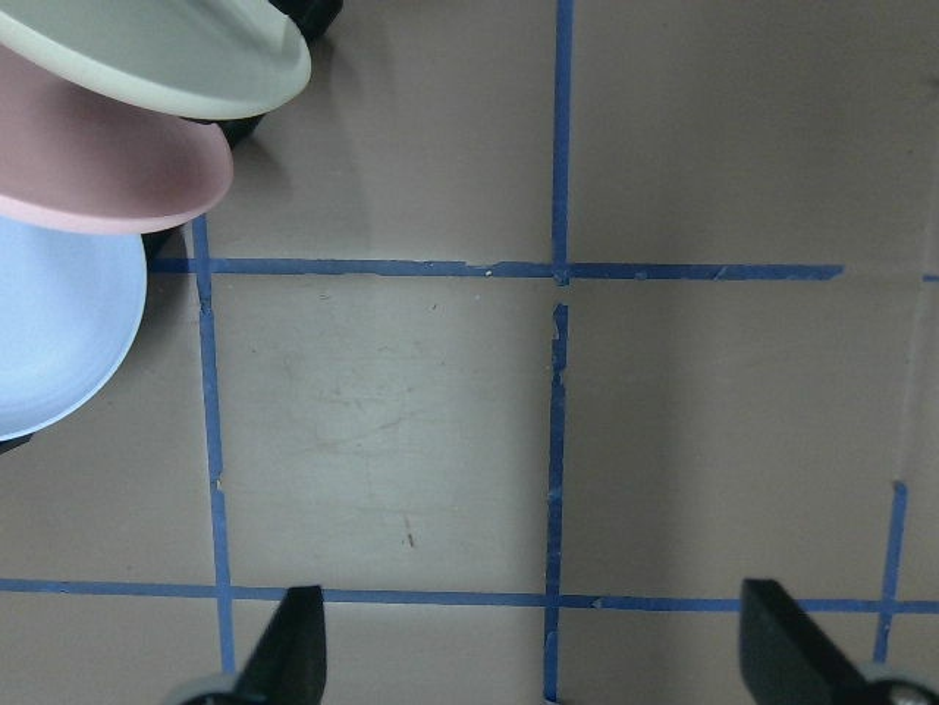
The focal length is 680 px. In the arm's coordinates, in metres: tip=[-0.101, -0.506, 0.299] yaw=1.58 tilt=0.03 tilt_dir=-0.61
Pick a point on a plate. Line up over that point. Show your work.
Plate: at (210, 59)
Spot straight below the gripper: (503, 375)
Error right in the picture ≈ -0.135 m
Error up in the picture ≈ 0.174 m
Picture right, in the arm's axes = (cos(yaw), sin(yaw)) = (cos(1.58), sin(1.58)) = (-0.009, 1.000)
Picture up, in the arm's axes = (-sin(yaw), cos(yaw)) = (-1.000, -0.009)
Move = error right × picture right + error up × picture up = -0.135 × (-0.009, 1.000) + 0.174 × (-1.000, -0.009) = (-0.173, -0.137) m
Goal = tip + move = (-0.101, -0.506) + (-0.173, -0.137) = (-0.274, -0.643) m
Length of the move = √((-0.173)² + (-0.137)²) = 0.221 m
Lined up before the move (within 0.02 m)? 0.221 ≥ 0.02, so no
